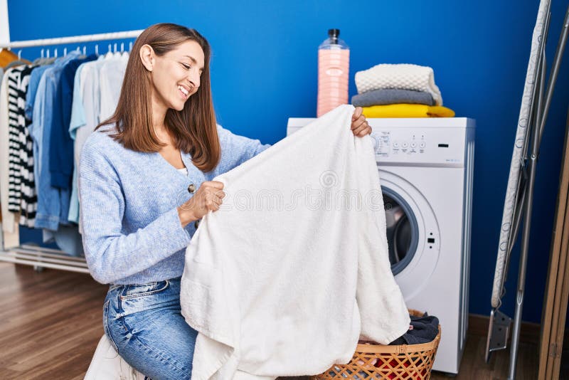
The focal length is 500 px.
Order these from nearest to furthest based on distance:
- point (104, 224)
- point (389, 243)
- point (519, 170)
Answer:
point (104, 224)
point (519, 170)
point (389, 243)

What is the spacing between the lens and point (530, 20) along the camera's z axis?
2.04 metres

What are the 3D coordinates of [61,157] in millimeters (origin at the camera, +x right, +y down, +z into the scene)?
(-1133, -164, 2562)

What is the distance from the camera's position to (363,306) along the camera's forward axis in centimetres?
130

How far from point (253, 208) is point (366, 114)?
2.64 feet

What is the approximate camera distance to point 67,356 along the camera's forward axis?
1.98m

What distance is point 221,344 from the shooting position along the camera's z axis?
3.76ft

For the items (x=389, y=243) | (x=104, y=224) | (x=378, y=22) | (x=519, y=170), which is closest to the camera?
(x=104, y=224)

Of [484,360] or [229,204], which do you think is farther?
[484,360]

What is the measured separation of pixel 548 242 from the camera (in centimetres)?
210

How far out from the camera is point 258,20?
2.59 metres

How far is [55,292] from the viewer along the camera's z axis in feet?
9.04

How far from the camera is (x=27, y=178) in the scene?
269cm

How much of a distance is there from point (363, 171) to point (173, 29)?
62 cm

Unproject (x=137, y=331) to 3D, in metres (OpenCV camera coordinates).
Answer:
(-0.35, 0.33, 1.19)

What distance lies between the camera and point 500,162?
215 centimetres

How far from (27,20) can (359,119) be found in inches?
113

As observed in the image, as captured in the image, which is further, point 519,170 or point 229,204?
point 519,170

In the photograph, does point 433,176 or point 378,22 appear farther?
point 378,22

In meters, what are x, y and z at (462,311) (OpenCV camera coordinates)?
(0.65, 0.44, 1.85)

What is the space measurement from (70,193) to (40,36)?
1296 millimetres

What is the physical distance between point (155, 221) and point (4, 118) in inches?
80.2

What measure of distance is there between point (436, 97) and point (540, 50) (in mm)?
450
